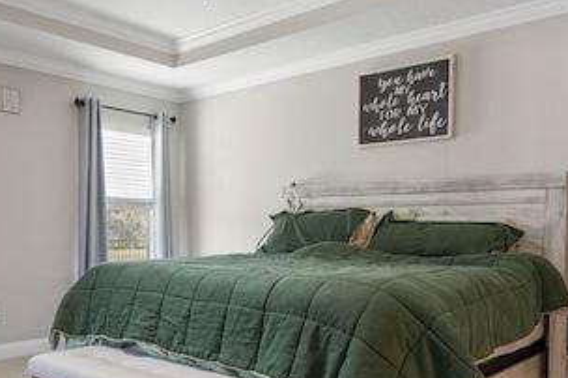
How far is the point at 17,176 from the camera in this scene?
4295mm

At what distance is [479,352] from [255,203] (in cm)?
300

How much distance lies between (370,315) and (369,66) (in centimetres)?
286

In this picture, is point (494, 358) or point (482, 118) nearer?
point (494, 358)

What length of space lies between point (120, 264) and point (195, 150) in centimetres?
278

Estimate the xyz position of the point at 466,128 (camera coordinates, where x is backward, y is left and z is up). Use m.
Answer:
(-4.03, -1.18, 0.39)

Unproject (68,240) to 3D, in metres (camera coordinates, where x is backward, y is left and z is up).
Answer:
(-4.61, 1.80, -0.43)

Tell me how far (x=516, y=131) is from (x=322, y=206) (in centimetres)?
147

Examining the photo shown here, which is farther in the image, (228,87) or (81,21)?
(228,87)

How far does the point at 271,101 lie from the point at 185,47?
2.83 ft

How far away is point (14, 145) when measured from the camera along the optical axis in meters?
4.29

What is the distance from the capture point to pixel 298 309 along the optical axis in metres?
2.12

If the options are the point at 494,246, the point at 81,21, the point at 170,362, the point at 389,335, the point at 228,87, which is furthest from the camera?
the point at 228,87

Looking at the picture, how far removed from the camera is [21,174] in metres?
4.32

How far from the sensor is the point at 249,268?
2.73 m

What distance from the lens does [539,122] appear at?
148 inches

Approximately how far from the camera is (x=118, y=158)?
201 inches

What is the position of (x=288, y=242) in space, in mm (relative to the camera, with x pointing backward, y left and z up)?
(-4230, -20, -394)

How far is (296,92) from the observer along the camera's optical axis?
4.93 metres

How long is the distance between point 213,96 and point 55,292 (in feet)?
7.62

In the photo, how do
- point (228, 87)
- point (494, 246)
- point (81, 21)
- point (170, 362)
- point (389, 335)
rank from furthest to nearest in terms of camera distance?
point (228, 87)
point (81, 21)
point (494, 246)
point (170, 362)
point (389, 335)

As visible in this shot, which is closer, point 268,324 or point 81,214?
point 268,324

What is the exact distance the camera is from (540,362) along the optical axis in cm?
328
